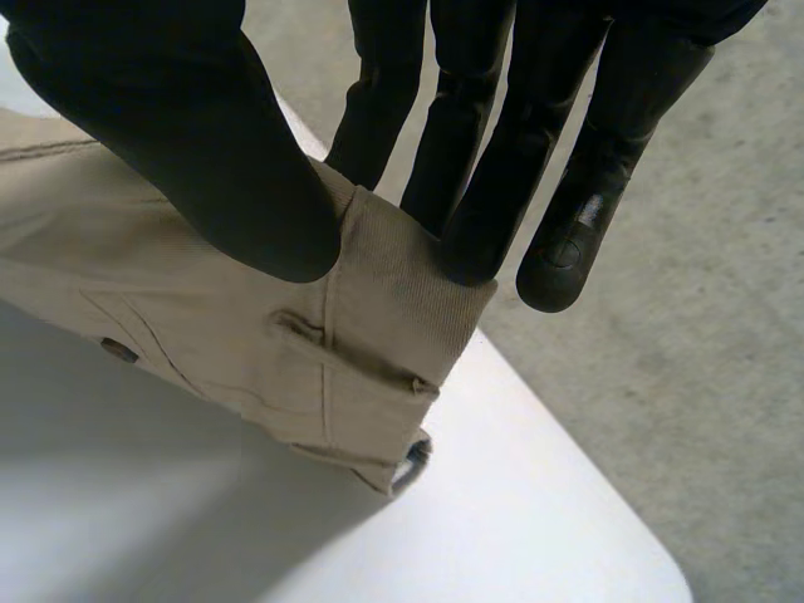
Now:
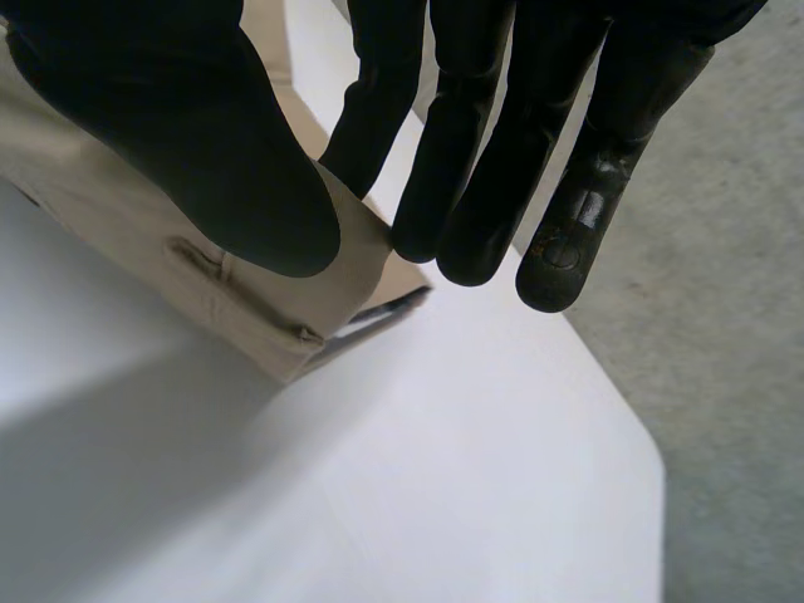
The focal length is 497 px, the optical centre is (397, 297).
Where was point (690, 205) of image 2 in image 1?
[673, 312]
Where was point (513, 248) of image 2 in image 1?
[505, 360]
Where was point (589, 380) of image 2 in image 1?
[595, 496]
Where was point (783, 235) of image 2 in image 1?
[769, 338]
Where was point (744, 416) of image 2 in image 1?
[768, 531]
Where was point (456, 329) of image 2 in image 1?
[444, 455]
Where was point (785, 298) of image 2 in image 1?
[785, 401]
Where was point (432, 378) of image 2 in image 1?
[417, 513]
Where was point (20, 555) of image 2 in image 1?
out of view
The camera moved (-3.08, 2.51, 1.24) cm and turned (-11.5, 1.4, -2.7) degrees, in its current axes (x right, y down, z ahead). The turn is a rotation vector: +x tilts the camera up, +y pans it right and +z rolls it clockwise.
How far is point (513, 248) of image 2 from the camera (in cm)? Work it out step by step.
In image 1: (505, 360)
Lens distortion: small
Corrected for the turn = (505, 360) rotated by (11.5, -1.4, 2.7) degrees = (491, 264)
Parallax in x = 491 - 513 = -22 px
Pixels from centre = 491 - 397 = 94 px
Depth = (focal length * move right - pixels from centre * move ahead) / parallax = (497 * (-3.08) - 94 * 1.24) / (-22) = (-1530.76 - 116.56) / (-22) = -1647.32 / (-22) = 74.9 cm
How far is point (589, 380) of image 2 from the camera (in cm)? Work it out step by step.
In image 1: (595, 496)
Lens distortion: small
Corrected for the turn = (595, 496) rotated by (11.5, -1.4, 2.7) degrees = (563, 394)
Parallax in x = 563 - 589 = -26 px
Pixels from centre = 563 - 397 = 166 px
Depth = (focal length * move right - pixels from centre * move ahead) / parallax = (497 * (-3.08) - 166 * 1.24) / (-26) = (-1530.76 - 205.84) / (-26) = -1736.6 / (-26) = 66.8 cm
